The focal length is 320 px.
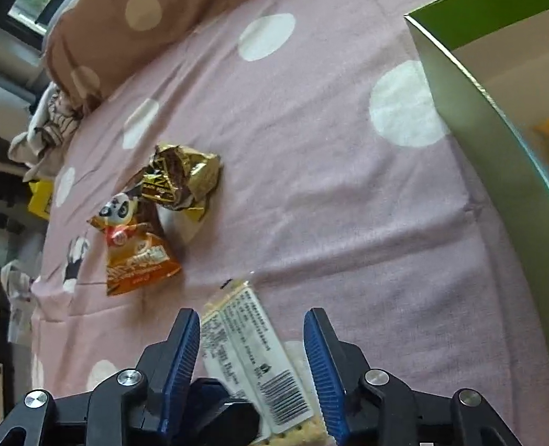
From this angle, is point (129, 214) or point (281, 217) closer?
point (281, 217)

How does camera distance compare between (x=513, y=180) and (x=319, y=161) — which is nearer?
(x=513, y=180)

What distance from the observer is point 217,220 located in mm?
251

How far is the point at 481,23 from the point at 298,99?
15.5cm

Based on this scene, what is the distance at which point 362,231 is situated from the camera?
18.2 centimetres

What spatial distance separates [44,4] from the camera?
841 mm

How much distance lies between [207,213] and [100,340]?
0.18 meters

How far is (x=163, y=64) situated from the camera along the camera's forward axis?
0.42 meters

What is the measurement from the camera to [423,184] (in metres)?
0.17

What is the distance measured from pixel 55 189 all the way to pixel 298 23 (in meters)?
0.50

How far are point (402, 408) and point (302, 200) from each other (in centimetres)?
16.2

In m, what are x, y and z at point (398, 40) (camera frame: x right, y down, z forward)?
(0.100, -0.143, 0.211)

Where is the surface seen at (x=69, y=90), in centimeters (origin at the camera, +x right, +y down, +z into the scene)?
(-42.6, -28.6, 54.3)

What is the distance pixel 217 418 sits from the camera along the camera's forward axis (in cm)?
9.0

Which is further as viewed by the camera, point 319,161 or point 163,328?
point 163,328

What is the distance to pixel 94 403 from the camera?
0.194ft

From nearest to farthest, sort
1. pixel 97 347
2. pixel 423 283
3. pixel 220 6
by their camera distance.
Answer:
pixel 423 283
pixel 97 347
pixel 220 6

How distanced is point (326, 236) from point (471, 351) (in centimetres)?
10.7

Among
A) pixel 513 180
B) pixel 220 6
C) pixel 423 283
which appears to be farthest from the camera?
pixel 220 6

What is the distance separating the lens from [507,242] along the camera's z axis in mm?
133

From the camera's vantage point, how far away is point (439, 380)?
0.422 feet

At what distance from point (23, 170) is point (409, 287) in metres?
1.49

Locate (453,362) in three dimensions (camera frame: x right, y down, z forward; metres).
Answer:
(0.088, 0.066, 0.128)
